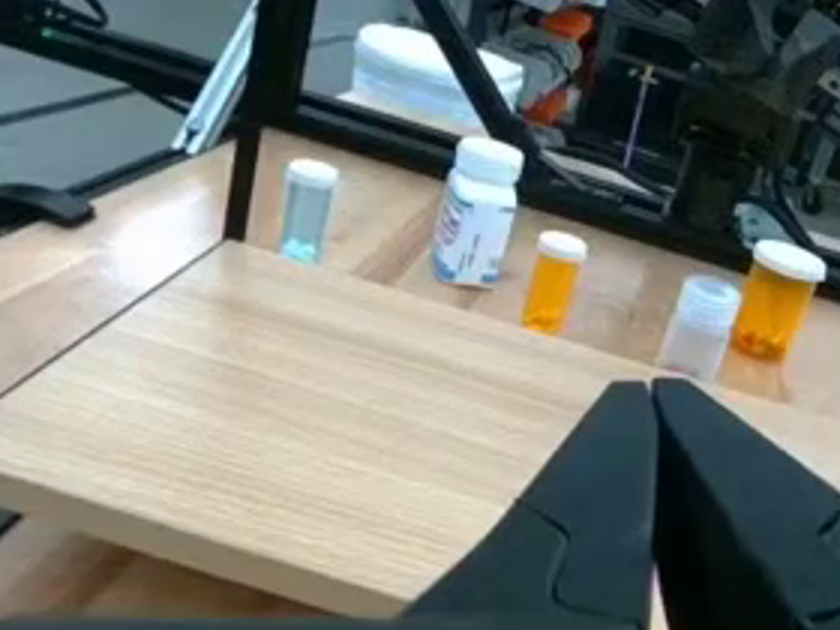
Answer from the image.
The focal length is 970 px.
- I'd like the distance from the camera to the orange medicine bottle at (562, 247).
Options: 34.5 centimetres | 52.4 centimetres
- 52.4 centimetres
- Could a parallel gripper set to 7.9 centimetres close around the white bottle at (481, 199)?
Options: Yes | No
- Yes
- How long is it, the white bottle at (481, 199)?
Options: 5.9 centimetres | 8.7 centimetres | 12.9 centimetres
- 8.7 centimetres
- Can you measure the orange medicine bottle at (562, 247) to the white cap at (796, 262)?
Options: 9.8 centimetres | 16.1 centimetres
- 16.1 centimetres
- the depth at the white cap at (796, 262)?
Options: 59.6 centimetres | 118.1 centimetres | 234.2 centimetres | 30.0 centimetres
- 59.6 centimetres
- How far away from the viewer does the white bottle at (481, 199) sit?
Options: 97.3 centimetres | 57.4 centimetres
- 57.4 centimetres
